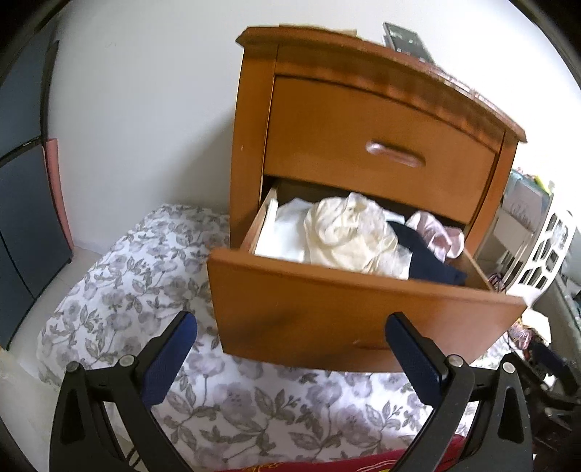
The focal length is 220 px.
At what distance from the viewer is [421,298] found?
15.9 centimetres

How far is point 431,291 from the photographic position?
15.9 cm

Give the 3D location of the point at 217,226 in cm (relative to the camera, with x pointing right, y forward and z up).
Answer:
(-22.9, 68.1, 7.3)

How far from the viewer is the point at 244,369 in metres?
0.342

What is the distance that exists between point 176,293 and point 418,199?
51.4cm

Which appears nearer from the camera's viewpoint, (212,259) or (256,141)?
(212,259)

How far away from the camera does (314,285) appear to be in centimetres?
16.0

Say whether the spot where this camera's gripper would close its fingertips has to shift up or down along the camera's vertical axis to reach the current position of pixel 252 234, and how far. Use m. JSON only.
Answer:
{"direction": "up", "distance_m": 0.053}

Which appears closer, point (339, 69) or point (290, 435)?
point (339, 69)

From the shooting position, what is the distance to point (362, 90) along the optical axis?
232 millimetres

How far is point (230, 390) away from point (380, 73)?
526mm

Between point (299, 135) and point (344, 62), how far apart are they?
4.99 inches

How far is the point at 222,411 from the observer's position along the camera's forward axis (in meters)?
0.272

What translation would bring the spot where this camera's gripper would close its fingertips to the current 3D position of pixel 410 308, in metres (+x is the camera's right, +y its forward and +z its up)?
(0.104, 0.036, -0.016)

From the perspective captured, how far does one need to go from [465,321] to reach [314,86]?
0.338 metres

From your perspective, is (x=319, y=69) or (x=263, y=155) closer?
(x=319, y=69)

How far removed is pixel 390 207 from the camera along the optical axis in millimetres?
359

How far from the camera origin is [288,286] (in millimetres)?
163

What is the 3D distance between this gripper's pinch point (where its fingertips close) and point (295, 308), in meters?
0.048

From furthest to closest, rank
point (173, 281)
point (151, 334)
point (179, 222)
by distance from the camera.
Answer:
1. point (179, 222)
2. point (173, 281)
3. point (151, 334)

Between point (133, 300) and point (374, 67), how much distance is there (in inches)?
24.24

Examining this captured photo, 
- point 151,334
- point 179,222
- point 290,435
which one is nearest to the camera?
point 290,435

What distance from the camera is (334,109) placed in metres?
0.253

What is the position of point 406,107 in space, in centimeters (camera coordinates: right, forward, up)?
(16.3, 23.4, 20.0)

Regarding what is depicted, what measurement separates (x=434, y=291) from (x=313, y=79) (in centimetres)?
28.6

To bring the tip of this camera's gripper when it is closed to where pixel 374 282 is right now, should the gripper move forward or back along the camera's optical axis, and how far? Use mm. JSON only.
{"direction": "forward", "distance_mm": 30}

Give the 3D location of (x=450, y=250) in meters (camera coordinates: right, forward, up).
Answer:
(0.287, 0.322, -0.001)
